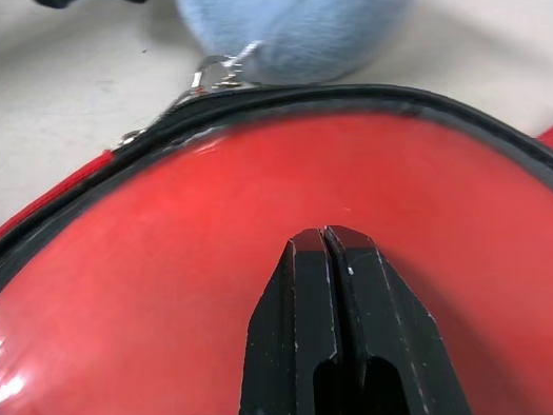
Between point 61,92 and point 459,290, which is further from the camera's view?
point 61,92

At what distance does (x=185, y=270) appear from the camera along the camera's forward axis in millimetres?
109

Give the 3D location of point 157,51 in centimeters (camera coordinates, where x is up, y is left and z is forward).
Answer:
(7.2, 5.5, 18.7)

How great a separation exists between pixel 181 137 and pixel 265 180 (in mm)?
31

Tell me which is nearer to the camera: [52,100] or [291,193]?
[291,193]

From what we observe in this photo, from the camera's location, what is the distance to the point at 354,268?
0.247 feet

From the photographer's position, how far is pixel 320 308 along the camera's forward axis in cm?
6.6

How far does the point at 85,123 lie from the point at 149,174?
7.2 centimetres

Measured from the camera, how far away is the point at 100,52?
197mm

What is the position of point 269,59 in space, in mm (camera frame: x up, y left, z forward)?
(52, 2, 143)

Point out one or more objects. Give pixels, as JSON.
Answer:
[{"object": "metal clasp", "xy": [211, 77]}, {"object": "clear panel", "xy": [152, 264]}]

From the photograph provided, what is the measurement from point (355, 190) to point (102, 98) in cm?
12.6

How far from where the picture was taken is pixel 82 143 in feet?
0.55

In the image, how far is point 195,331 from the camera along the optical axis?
0.10 m

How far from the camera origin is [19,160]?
16.8 cm

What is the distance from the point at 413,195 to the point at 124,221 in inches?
3.17

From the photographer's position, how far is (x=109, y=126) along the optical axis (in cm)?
16.9

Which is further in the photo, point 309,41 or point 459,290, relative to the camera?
point 309,41
